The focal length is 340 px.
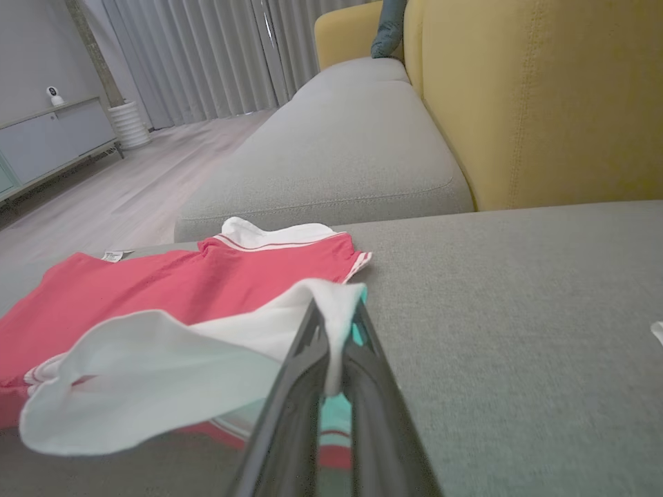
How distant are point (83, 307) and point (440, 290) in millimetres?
344

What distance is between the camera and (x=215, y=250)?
35.6 cm

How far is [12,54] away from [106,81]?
2.297 ft

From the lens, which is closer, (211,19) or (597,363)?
(597,363)

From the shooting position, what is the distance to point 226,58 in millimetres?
3408

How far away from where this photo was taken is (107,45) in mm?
3284

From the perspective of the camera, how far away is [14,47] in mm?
2391

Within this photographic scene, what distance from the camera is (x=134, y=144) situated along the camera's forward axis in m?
3.206

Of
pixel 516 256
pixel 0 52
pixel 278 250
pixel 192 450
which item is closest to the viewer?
pixel 192 450

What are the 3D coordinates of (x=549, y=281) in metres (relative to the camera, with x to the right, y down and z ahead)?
(0.167, 0.026, 0.256)

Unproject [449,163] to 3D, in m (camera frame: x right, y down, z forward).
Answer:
(0.214, -0.153, 0.626)

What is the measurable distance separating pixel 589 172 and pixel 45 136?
292.9 centimetres

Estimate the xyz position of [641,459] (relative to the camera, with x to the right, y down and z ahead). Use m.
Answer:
(0.147, 0.099, 0.146)

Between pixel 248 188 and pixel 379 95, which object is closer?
pixel 248 188

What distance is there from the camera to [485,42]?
1.619 feet

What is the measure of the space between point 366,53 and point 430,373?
2619mm

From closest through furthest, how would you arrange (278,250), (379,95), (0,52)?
(278,250), (379,95), (0,52)

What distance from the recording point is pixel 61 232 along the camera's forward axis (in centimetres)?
169.5

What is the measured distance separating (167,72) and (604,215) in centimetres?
408.1

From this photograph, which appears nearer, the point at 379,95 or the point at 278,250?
the point at 278,250

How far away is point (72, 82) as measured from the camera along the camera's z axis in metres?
2.855

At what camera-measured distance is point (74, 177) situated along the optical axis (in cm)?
270.1

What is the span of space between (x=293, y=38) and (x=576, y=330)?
371.8 centimetres
